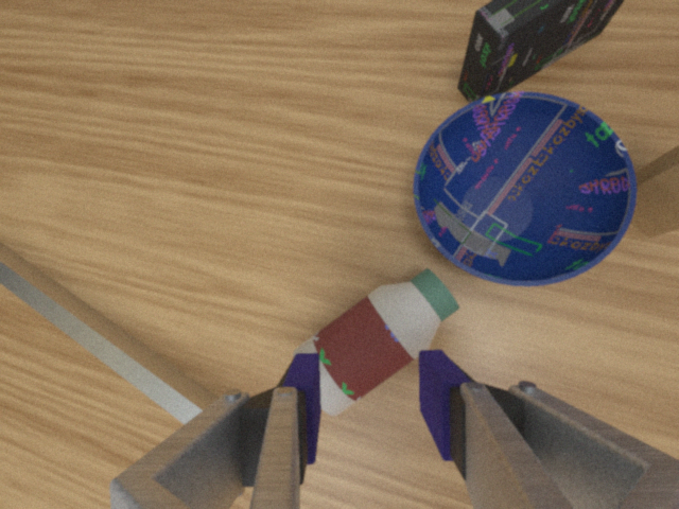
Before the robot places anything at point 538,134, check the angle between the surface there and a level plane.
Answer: 54°.
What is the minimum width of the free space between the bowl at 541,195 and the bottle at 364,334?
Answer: 11 mm.
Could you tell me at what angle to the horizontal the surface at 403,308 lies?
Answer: 29°.
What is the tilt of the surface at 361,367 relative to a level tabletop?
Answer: 21°.
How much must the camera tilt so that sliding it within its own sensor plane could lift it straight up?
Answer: 75°.
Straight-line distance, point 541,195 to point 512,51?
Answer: 87 mm.
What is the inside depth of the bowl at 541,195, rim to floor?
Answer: 43 mm.
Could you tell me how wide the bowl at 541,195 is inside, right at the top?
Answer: 104 mm.
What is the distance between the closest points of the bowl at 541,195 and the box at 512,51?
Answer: 19 mm.
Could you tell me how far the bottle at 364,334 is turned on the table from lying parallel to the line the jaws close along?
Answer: 34°.
